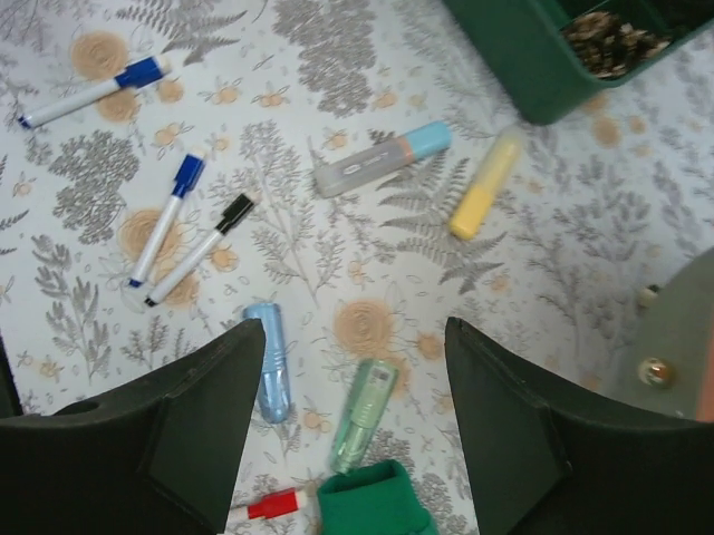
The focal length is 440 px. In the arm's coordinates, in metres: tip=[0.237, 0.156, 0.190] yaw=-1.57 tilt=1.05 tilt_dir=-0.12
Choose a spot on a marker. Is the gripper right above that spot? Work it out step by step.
Marker: pixel (154, 67)
Where the gripper would land: (308, 337)
Offset right in the picture ≈ -0.121 m
Offset up in the picture ≈ 0.201 m
Picture right, in the arm's axes = (cos(yaw), sin(yaw)) = (cos(-1.57), sin(-1.57)) = (0.001, -1.000)
Picture up, in the arm's axes = (-sin(yaw), cos(yaw)) = (1.000, 0.001)
Move = offset right · picture right + offset up · picture up = -0.121 · (0.001, -1.000) + 0.201 · (1.000, 0.001) = (0.201, 0.121) m
Target = tip + move = (0.237, 0.156) + (0.201, 0.121) = (0.438, 0.277) m
Distance to move = √(0.201² + 0.121²) = 0.235 m
Lined up (within 0.02 m)? 0.235 ≥ 0.02, so no
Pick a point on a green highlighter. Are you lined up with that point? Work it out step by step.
Green highlighter: pixel (375, 378)
Where the gripper would land: (308, 337)
Offset right in the picture ≈ 0.048 m
Offset up in the picture ≈ -0.029 m
Picture right, in the arm's axes = (cos(yaw), sin(yaw)) = (cos(-1.57), sin(-1.57)) = (0.001, -1.000)
Picture up, in the arm's axes = (-sin(yaw), cos(yaw)) = (1.000, 0.001)
Move = offset right · picture right + offset up · picture up = 0.048 · (0.001, -1.000) + (-0.029) · (1.000, 0.001) = (-0.029, -0.048) m
Target = tip + move = (0.237, 0.156) + (-0.029, -0.048) = (0.208, 0.108) m
Distance to move = √((-0.029)² + (-0.048)²) = 0.056 m
Lined up (within 0.02 m)? 0.056 ≥ 0.02, so no
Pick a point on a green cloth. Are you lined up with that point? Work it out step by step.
Green cloth: pixel (373, 501)
Where the gripper would land: (308, 337)
Offset right in the picture ≈ 0.042 m
Offset up in the picture ≈ -0.108 m
Picture right, in the arm's axes = (cos(yaw), sin(yaw)) = (cos(-1.57), sin(-1.57)) = (0.001, -1.000)
Picture up, in the arm's axes = (-sin(yaw), cos(yaw)) = (1.000, 0.001)
Move = offset right · picture right + offset up · picture up = 0.042 · (0.001, -1.000) + (-0.108) · (1.000, 0.001) = (-0.108, -0.042) m
Target = tip + move = (0.237, 0.156) + (-0.108, -0.042) = (0.129, 0.114) m
Distance to move = √((-0.108)² + (-0.042)²) = 0.116 m
Lined up (within 0.02 m)? 0.116 ≥ 0.02, so no
